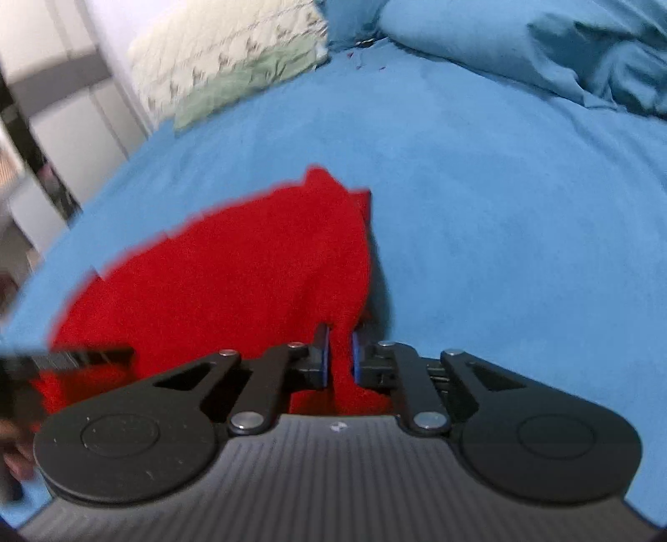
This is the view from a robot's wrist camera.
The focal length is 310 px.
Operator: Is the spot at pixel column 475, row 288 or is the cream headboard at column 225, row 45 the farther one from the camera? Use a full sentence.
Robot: Depth comparison of the spot at pixel column 475, row 288 and the cream headboard at column 225, row 45: the farther is the cream headboard at column 225, row 45.
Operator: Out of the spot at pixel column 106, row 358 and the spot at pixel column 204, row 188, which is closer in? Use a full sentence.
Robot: From the camera's viewpoint, the closer of the spot at pixel column 106, row 358 and the spot at pixel column 204, row 188 is the spot at pixel column 106, row 358.
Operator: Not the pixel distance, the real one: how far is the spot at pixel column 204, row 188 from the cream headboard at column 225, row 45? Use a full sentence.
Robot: The straight-line distance between the spot at pixel column 204, row 188 and the cream headboard at column 225, row 45 is 1.221 m.
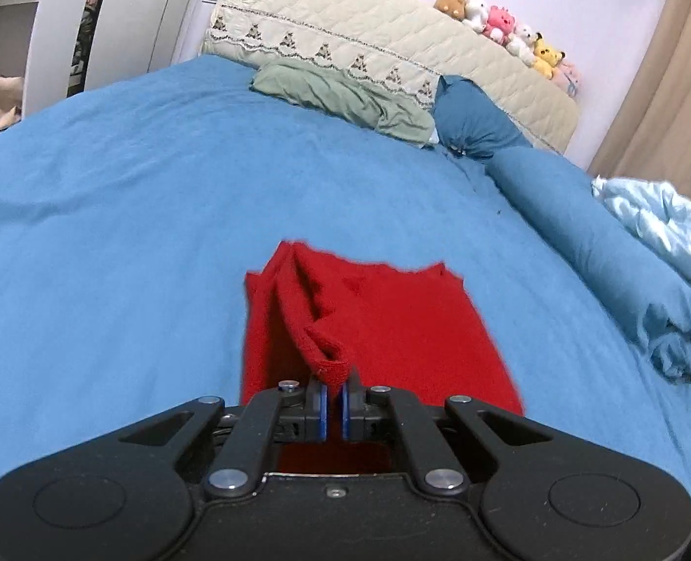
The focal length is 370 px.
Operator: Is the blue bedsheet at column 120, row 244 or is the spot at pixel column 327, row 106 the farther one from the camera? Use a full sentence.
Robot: Depth comparison of the blue bedsheet at column 120, row 244 and the spot at pixel column 327, row 106: the farther is the spot at pixel column 327, row 106.
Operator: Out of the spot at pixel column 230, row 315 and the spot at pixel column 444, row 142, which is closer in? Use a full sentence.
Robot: From the camera's viewpoint, the closer of the spot at pixel column 230, row 315 and the spot at pixel column 444, row 142 is the spot at pixel column 230, row 315.
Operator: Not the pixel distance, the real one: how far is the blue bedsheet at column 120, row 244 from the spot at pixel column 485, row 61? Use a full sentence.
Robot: The straight-line distance between the blue bedsheet at column 120, row 244 and the spot at pixel column 485, row 61 is 1.664 m.
